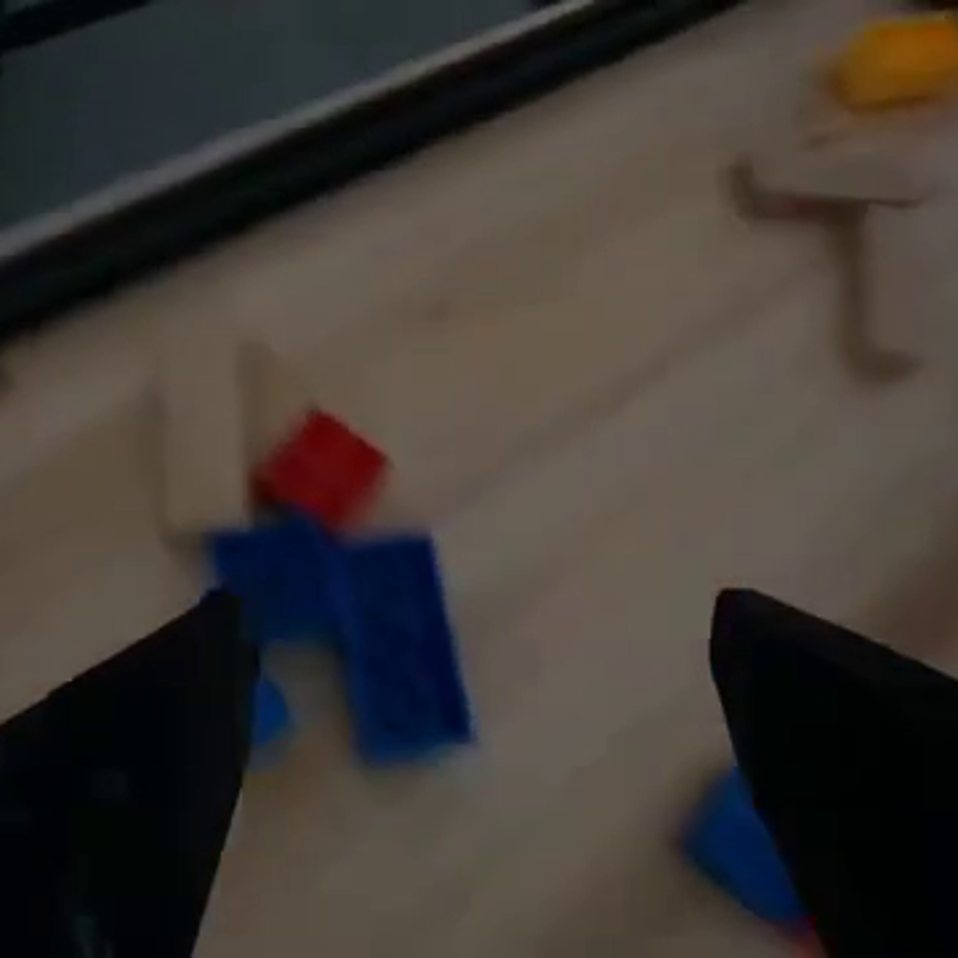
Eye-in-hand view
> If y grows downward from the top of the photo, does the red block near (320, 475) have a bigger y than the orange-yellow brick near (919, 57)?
yes
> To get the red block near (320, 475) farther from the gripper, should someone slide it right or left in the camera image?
left
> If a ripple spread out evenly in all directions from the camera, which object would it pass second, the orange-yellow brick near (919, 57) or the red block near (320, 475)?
the orange-yellow brick
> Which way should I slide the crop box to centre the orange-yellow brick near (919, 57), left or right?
right
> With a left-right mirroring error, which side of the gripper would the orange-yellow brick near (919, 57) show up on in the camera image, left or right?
left
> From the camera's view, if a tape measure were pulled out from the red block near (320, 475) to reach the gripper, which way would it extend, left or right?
right
